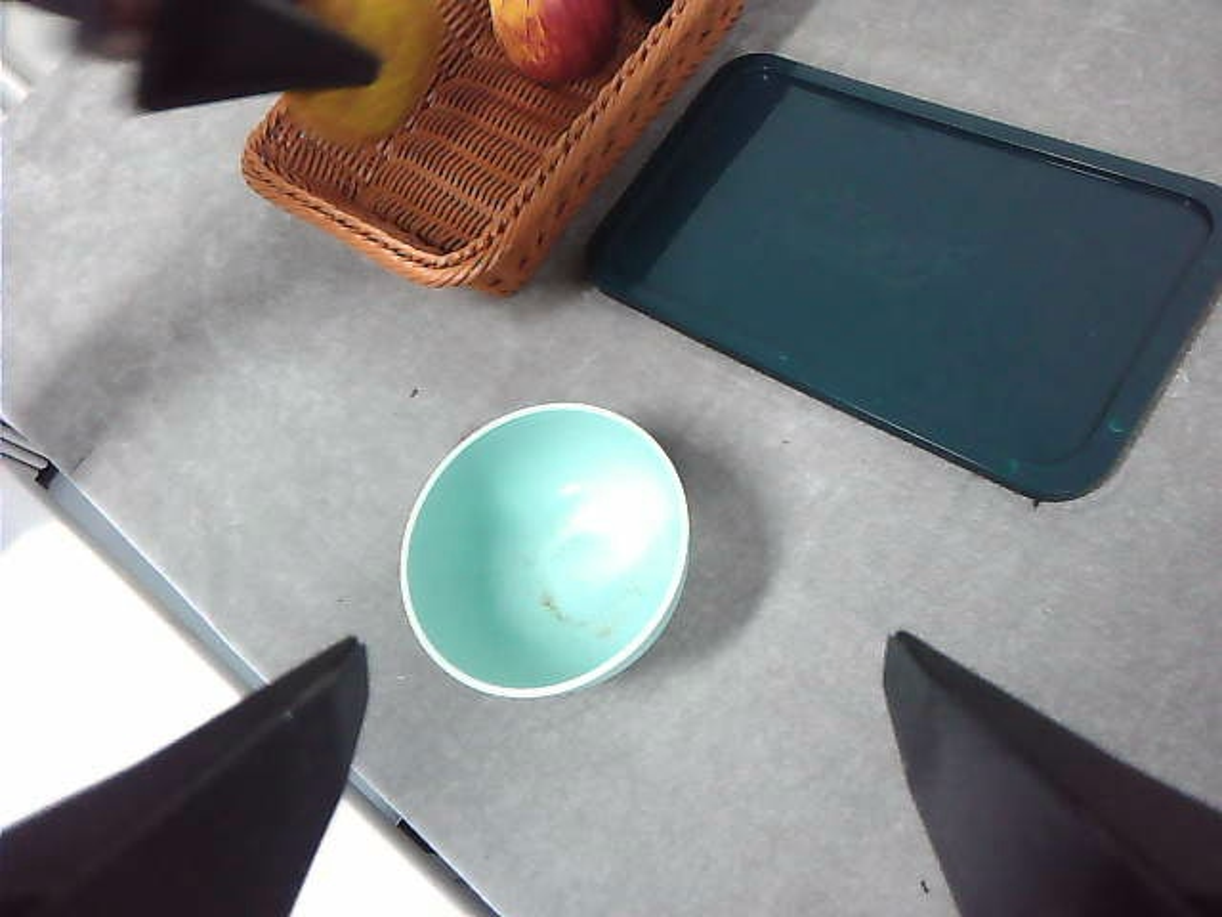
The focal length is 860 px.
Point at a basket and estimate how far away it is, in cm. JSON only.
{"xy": [478, 153], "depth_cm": 49.6}
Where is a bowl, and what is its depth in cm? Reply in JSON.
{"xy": [543, 551], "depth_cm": 39.4}
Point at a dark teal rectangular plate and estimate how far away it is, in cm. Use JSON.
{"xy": [919, 268], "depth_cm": 39.5}
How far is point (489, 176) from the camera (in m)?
0.487
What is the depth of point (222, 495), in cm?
46.0
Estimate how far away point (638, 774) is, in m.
0.345
